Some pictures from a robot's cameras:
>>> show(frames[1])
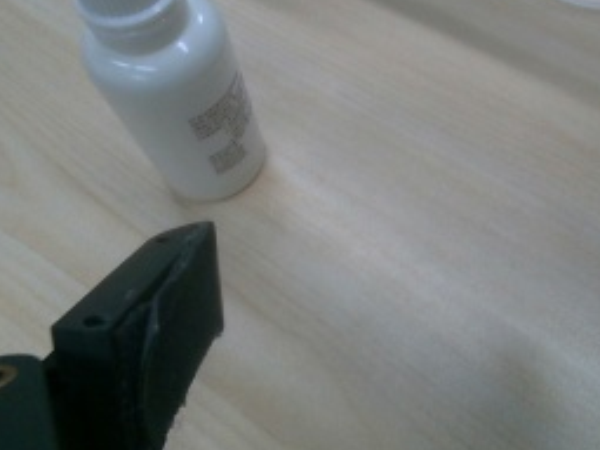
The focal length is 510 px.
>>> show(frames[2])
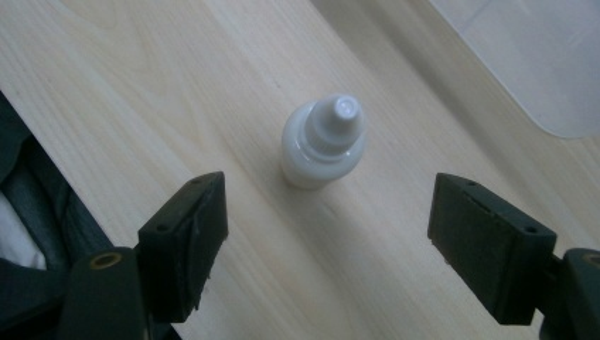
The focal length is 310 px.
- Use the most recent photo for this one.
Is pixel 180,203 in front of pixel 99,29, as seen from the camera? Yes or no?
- yes
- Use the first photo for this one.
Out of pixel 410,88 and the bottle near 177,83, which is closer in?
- the bottle near 177,83
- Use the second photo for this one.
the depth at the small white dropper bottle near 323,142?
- 10.1cm
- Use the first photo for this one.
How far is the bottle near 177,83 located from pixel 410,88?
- 8.0cm
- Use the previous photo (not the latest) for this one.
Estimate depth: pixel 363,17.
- 17.3cm
